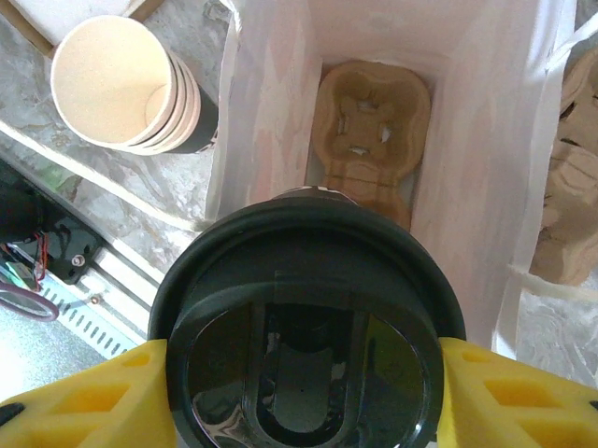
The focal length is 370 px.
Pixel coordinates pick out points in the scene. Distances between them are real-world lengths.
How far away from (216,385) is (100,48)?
0.270m

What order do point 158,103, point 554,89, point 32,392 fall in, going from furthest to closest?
point 158,103
point 554,89
point 32,392

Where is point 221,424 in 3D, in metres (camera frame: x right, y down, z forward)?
(-0.018, 0.045, 0.081)

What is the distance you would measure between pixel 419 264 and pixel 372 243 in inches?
0.49

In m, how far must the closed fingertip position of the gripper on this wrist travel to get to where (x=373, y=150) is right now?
0.285

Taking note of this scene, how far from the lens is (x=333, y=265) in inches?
2.96

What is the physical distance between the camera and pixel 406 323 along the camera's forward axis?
72 mm

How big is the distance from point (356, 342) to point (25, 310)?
1.703 feet

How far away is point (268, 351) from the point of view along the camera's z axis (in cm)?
7.7

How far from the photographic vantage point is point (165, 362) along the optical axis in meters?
0.080

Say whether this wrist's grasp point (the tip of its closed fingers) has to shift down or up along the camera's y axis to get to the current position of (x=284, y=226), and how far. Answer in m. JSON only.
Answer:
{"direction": "up", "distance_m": 0.035}

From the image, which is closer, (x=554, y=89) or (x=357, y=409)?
(x=357, y=409)

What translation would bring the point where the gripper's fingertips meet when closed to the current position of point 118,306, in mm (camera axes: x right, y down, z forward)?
(-219, 63, 340)

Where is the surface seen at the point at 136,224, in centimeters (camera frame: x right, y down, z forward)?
(-19.0, 0.0, 42.3)

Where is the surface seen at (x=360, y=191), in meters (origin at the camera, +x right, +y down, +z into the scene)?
(0.058, -0.031, 0.352)

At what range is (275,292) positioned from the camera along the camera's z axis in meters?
0.071

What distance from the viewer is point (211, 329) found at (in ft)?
0.250

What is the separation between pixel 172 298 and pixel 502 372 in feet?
0.244

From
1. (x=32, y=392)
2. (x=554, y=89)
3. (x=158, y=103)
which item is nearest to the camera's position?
(x=32, y=392)

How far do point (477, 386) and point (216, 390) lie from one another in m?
0.053

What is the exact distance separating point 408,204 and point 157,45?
25.1 cm

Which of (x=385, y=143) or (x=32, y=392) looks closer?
(x=32, y=392)

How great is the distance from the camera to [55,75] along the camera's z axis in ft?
0.822

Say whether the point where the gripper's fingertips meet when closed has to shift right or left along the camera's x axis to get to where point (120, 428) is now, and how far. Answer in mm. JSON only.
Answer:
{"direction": "left", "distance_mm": 30}

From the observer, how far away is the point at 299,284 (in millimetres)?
70

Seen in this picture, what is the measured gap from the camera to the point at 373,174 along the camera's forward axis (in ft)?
1.142

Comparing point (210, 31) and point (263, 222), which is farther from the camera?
point (210, 31)
